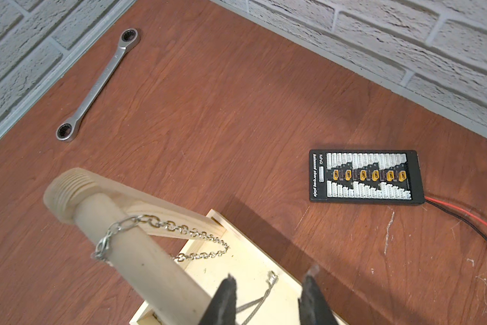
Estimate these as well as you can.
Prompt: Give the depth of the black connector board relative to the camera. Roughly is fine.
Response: 13 inches

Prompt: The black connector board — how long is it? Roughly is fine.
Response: 6 inches

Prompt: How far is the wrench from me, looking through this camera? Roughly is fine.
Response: 17 inches

